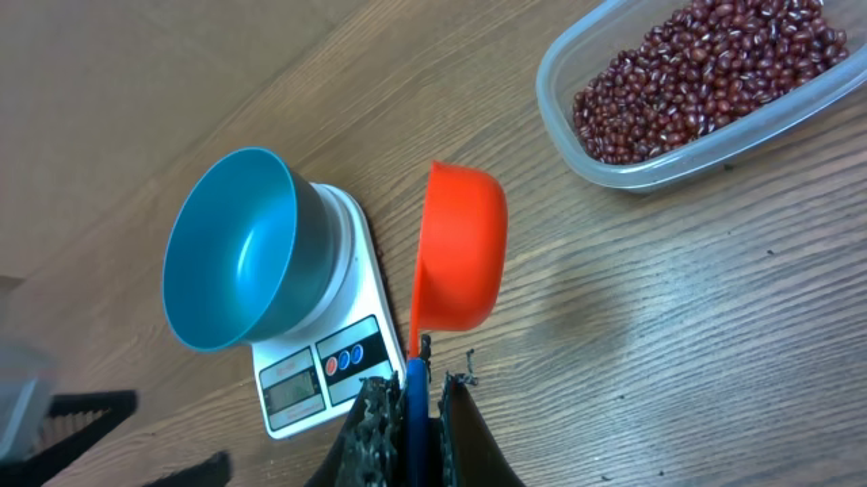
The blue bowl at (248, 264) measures 16.4 centimeters across.
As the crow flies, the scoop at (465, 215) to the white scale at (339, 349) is 27.4 centimeters.
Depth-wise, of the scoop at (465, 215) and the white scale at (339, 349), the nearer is the scoop.
